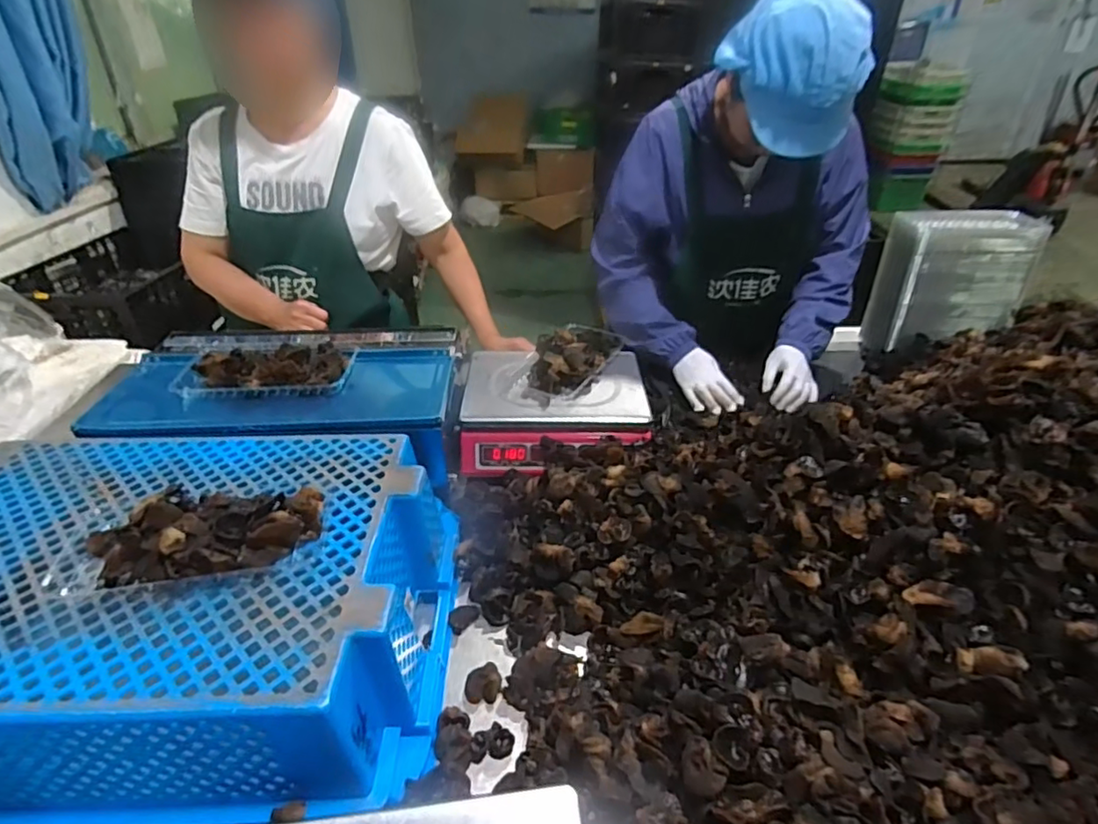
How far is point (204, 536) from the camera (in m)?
0.558
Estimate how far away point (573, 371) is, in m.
0.963
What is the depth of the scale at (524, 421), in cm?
98.7
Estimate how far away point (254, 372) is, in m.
0.828
